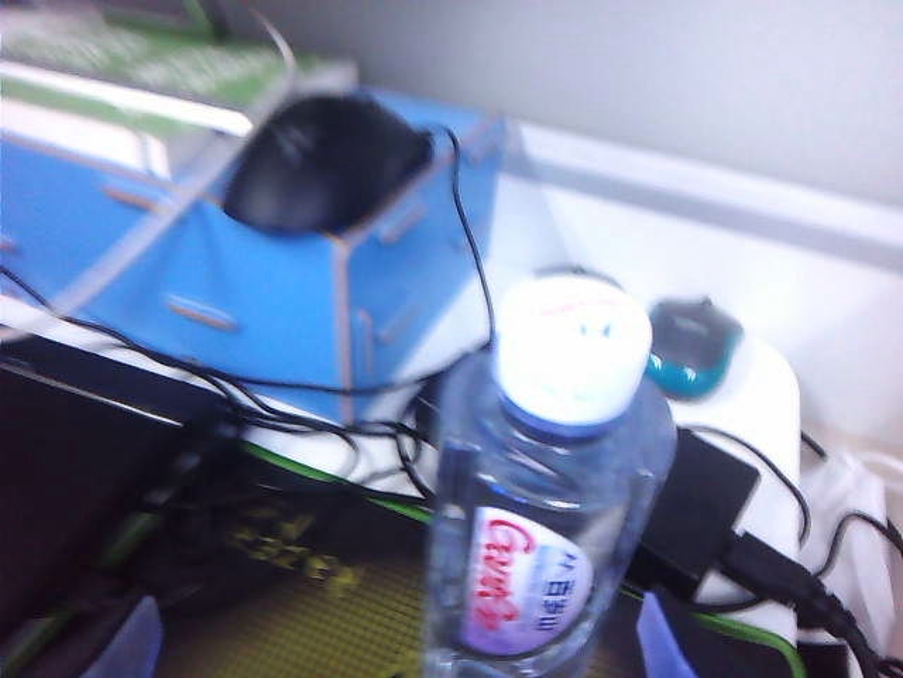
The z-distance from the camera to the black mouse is 29 cm.
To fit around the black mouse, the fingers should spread 7 cm.
